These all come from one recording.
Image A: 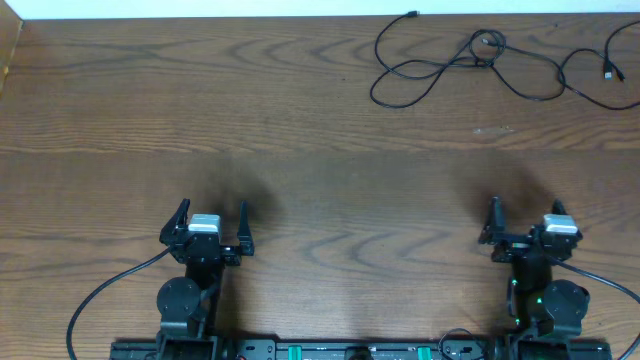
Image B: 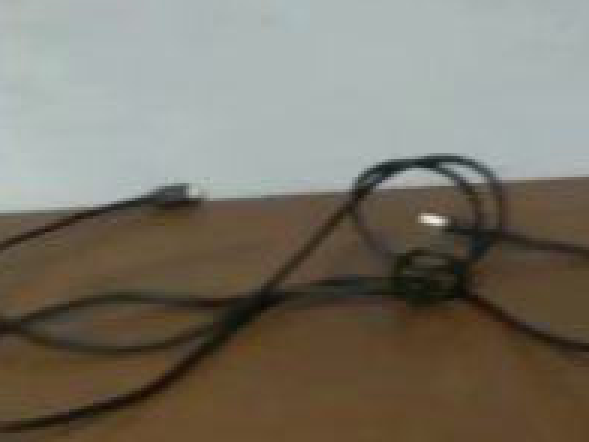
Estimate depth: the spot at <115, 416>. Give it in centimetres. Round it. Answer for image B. approx. 43 centimetres
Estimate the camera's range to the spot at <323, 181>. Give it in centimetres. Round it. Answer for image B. approx. 63 centimetres
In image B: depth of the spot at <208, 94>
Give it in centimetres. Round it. approx. 61 centimetres
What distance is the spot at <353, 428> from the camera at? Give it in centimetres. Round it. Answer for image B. approx. 40 centimetres
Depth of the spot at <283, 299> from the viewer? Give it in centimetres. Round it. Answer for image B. approx. 51 centimetres
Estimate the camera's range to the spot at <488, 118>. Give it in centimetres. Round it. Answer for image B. approx. 61 centimetres
